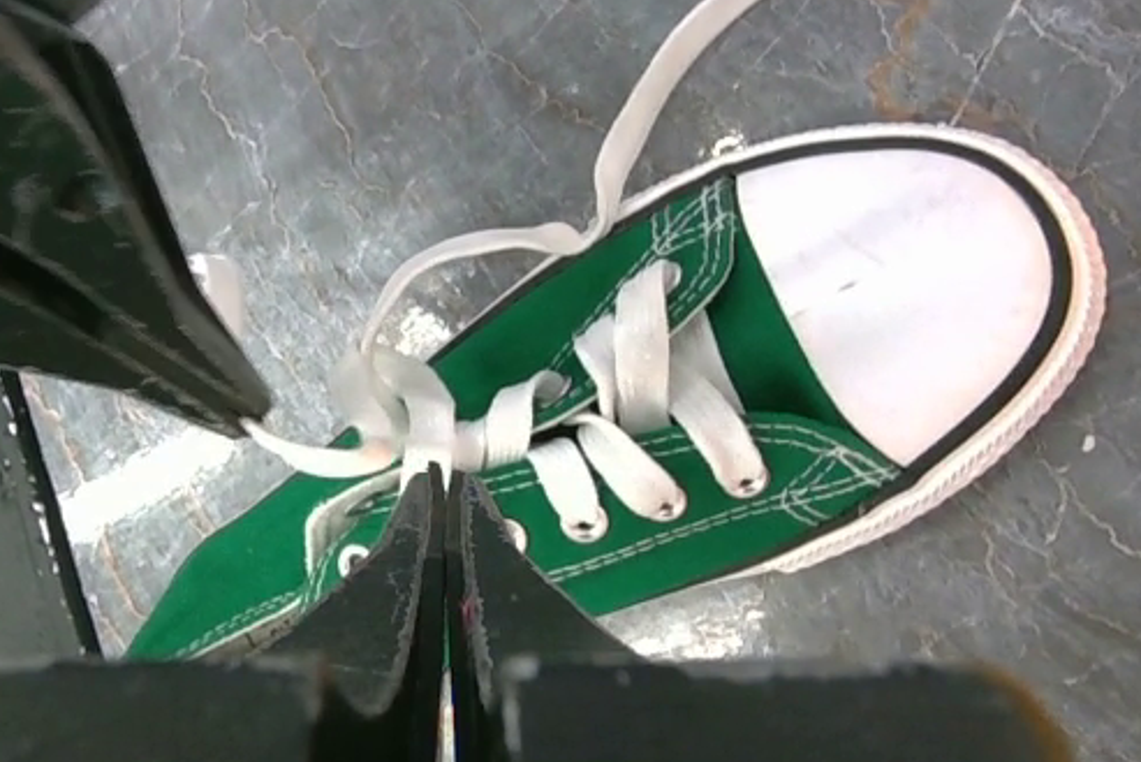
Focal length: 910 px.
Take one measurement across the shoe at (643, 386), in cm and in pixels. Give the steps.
True size ≈ 12.5 cm
Opposite edges: (470, 237), (836, 552)
Size in pixels = √((836 - 470)² + (552 - 237)²) = 483 px
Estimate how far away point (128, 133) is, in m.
0.17
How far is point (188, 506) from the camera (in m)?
0.30
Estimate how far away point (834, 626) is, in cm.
21.9
